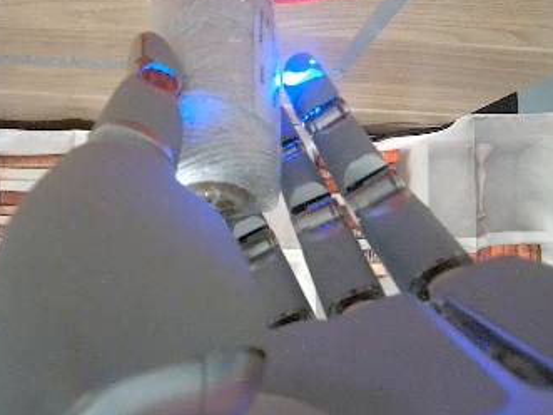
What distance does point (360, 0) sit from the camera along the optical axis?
1.032ft

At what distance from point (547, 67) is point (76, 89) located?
0.524m

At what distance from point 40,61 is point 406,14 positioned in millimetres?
363

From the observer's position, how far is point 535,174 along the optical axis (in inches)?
28.34

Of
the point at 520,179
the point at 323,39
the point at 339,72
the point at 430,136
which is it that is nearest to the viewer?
the point at 323,39

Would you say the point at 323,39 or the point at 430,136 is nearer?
the point at 323,39

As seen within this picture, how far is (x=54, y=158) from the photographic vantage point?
0.554m

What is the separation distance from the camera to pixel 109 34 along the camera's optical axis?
0.335 meters

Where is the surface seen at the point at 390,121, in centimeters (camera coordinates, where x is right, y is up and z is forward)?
(15.6, 11.3, 59.4)

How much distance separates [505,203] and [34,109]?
78.5cm

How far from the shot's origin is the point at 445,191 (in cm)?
66.5

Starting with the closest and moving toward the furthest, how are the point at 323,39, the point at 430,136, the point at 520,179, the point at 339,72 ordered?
the point at 323,39, the point at 339,72, the point at 430,136, the point at 520,179

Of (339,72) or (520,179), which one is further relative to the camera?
(520,179)

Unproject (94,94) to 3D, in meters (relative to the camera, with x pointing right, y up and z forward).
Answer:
(-0.248, 0.142, 0.471)

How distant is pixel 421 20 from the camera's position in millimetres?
348

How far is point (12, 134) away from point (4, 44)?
263 mm

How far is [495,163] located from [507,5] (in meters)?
0.422

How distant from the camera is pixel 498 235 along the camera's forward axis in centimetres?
71.6

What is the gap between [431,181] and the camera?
0.667 m

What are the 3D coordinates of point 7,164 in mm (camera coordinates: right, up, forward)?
(-450, 68, 545)

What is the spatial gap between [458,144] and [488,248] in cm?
17.6

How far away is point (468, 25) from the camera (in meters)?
0.360

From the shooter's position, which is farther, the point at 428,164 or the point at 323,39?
the point at 428,164
